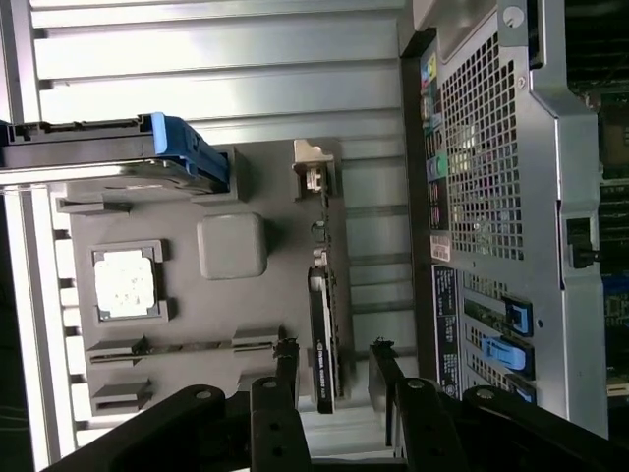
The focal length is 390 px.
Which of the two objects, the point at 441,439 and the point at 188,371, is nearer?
the point at 441,439

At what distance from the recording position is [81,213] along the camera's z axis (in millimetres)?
293

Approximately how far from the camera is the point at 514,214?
18.2 centimetres

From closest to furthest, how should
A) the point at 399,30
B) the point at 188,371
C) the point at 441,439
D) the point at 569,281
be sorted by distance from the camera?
the point at 441,439 < the point at 569,281 < the point at 399,30 < the point at 188,371

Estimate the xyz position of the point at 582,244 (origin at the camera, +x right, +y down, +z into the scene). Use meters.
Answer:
(0.106, 0.001, 0.151)

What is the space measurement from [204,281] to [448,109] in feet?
0.718

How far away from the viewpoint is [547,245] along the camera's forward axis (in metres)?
0.158

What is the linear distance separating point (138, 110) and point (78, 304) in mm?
163

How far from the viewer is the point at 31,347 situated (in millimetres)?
315

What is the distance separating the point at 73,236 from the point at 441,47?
0.307 metres

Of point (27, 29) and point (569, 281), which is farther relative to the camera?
point (27, 29)

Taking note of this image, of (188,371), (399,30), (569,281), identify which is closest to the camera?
(569,281)

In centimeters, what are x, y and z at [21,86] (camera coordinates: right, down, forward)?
(-23.2, -12.3, 30.4)

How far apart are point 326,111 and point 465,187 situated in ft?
0.432

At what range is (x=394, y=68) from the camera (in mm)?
308

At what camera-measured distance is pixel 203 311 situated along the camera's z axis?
0.310 m

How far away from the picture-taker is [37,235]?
0.311m

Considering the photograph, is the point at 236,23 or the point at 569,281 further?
the point at 236,23

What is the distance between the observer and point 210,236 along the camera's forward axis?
0.169m

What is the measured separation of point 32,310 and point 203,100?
8.71 inches

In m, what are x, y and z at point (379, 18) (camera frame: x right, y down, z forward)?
(0.053, -0.177, 0.305)

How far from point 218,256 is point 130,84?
21.8cm

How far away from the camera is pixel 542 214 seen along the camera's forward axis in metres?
0.160
